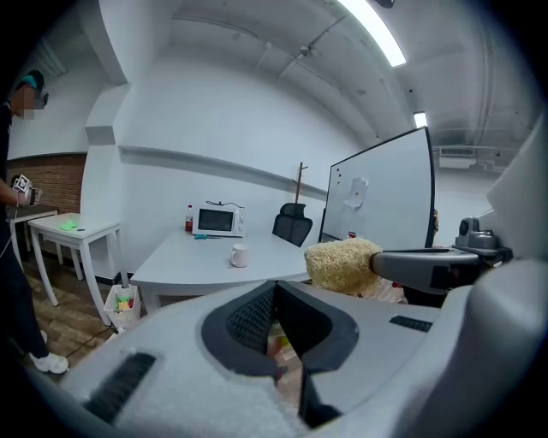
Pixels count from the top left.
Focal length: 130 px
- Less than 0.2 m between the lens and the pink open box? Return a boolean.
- no pink open box visible
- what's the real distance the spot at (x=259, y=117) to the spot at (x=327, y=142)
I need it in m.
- 1.23 m
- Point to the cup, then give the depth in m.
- (x=240, y=254), 0.57 m
